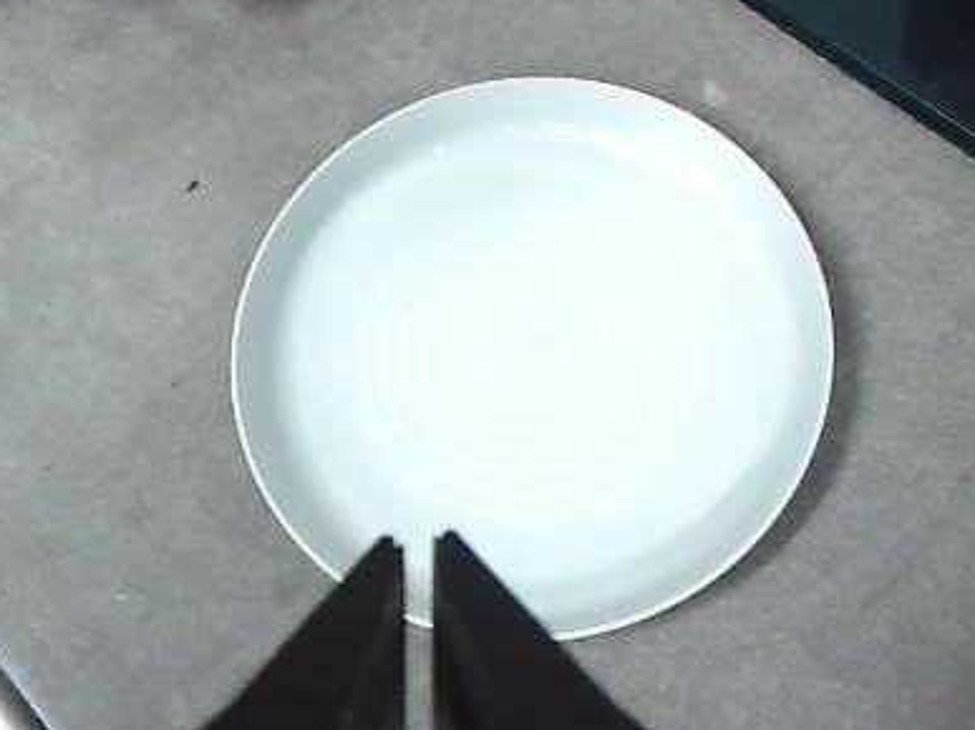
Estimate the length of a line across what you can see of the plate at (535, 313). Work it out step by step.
Physical span ~ 18.5 cm
Edges: (236, 327), (828, 381)
Apparent span = sqrt((828 - 236)**2 + (381 - 327)**2) = 594 px
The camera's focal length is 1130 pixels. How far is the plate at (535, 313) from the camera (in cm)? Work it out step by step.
Depth = focal length * physical span / apparent span = 1130 * 18.5 / 594 = 35.2 cm
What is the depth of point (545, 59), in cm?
40.9
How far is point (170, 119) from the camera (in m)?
0.433
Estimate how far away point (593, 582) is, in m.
0.331
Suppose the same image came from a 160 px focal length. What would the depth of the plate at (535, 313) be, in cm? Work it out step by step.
Depth = focal length * physical span / apparent span = 160 * 18.5 / 594 = 5.0 cm
